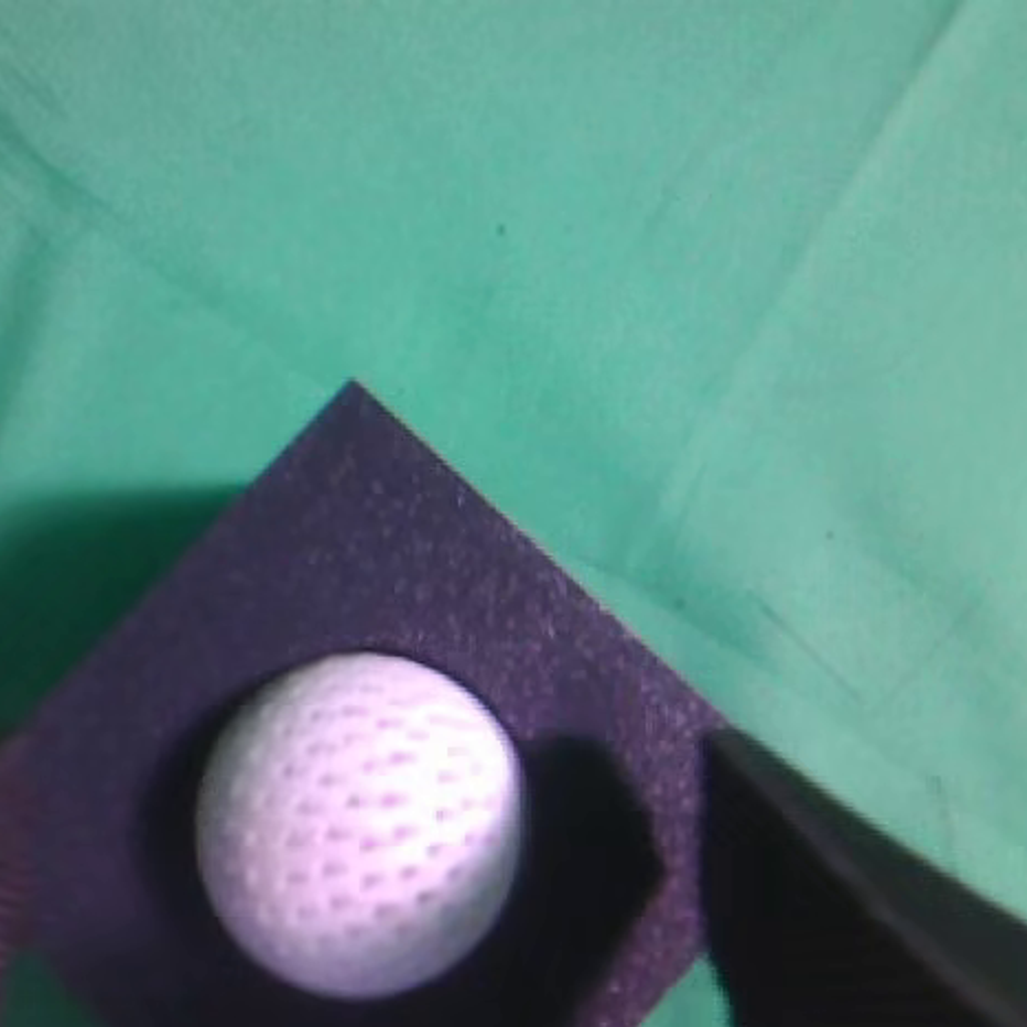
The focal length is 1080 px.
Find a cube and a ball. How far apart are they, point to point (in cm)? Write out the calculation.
Cube: pixel (382, 554), depth ≈ 14.2 cm
Ball: pixel (355, 823), depth ≈ 12.4 cm
Difference in the image plane ≈ 3.0 cm
Depth difference = 14.2 − 12.4 = 1.8 cm
Total distance = √(difference in the image plane² + depth difference²) = √(3.0² + 1.8²) = 3.5 cm
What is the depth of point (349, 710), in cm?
12.9
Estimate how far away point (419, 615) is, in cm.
14.0
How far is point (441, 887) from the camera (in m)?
0.12
